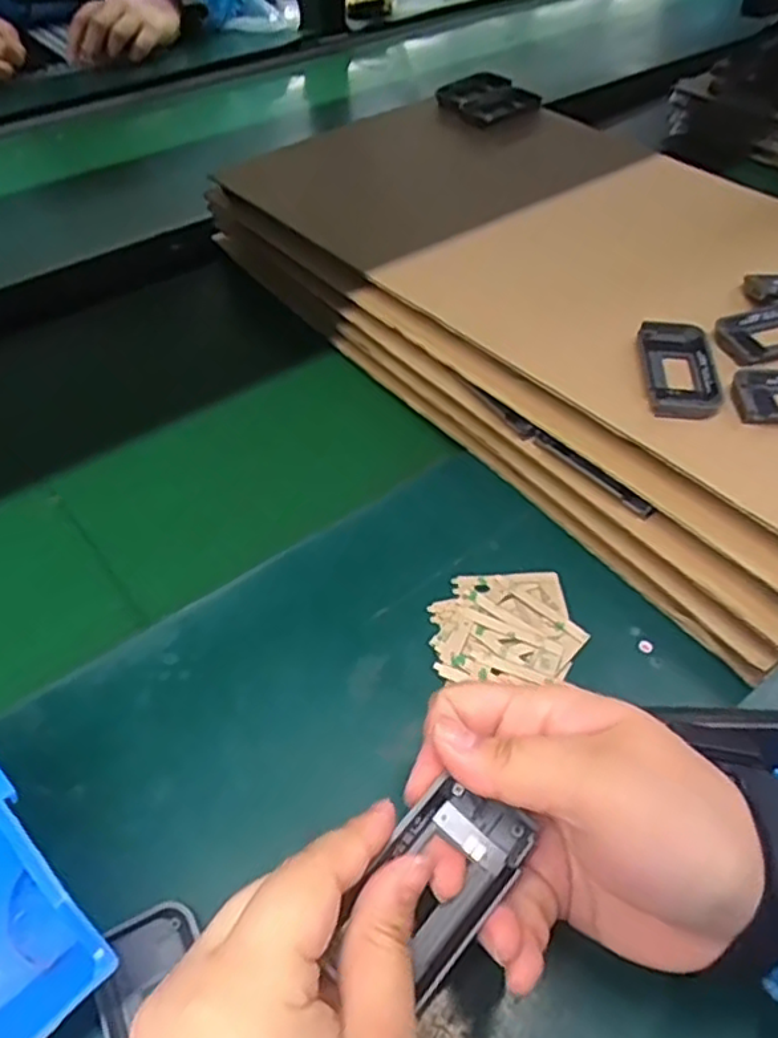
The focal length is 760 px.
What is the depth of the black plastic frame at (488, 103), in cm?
69.2
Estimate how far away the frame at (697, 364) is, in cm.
41.9
